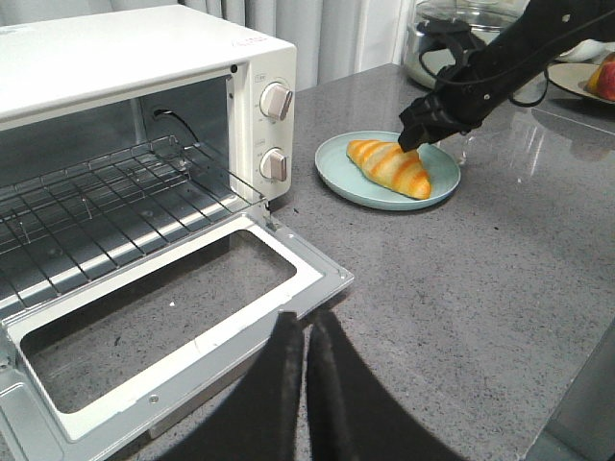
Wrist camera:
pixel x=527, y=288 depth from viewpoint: 0.496 m
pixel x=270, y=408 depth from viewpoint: 0.072 m
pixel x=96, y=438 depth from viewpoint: 0.306 m
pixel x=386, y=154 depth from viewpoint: 0.642 m
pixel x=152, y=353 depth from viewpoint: 0.400 m
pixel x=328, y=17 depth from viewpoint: 0.924 m
